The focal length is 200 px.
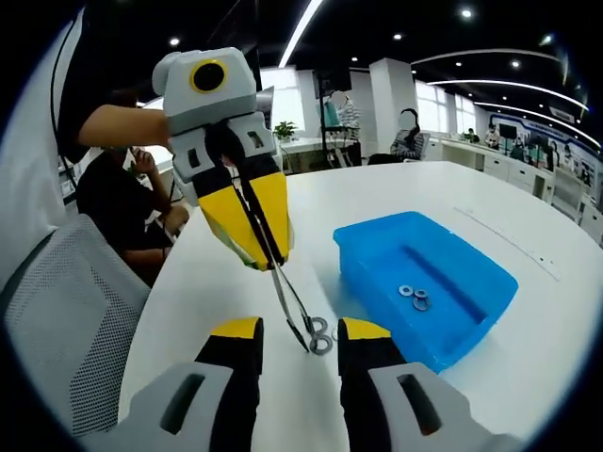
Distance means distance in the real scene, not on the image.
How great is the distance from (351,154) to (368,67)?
128.47 inches

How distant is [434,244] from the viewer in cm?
19.5

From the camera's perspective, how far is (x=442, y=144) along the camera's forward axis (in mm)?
2144

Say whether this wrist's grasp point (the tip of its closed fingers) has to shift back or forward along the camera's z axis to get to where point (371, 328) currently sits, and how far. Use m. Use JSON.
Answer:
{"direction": "back", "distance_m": 0.038}

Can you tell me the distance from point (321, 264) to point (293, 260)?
38 millimetres

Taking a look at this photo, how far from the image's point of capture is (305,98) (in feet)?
12.155

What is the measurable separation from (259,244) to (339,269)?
0.157 meters

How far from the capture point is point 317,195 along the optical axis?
1.544ft

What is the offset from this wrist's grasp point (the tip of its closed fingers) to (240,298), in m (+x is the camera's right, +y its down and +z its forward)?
(-0.071, 0.014, 0.076)

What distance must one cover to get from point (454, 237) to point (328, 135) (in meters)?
2.206

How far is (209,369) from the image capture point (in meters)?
0.056

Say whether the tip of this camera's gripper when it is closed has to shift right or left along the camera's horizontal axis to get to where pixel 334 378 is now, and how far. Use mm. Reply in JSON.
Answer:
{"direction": "right", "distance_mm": 19}

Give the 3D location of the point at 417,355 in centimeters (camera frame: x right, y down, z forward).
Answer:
(7.4, 8.1, 9.3)

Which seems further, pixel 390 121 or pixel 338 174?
pixel 390 121

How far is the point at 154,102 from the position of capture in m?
2.903

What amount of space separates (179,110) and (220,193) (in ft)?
0.281

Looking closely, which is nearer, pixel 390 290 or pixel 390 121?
pixel 390 290

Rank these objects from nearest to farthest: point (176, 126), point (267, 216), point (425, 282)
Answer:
point (267, 216), point (176, 126), point (425, 282)

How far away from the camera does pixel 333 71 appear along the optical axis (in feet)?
4.566

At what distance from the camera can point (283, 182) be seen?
10.7 cm

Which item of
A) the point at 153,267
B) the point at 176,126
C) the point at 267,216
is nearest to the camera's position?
the point at 267,216

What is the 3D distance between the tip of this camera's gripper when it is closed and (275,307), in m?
0.071

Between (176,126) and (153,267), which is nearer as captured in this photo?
(176,126)

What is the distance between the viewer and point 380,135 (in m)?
3.817

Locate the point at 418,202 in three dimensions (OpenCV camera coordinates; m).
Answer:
(0.251, -0.058, 0.375)

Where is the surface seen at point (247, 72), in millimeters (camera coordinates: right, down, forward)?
(-42, -121, 113)

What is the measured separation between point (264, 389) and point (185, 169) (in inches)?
6.46
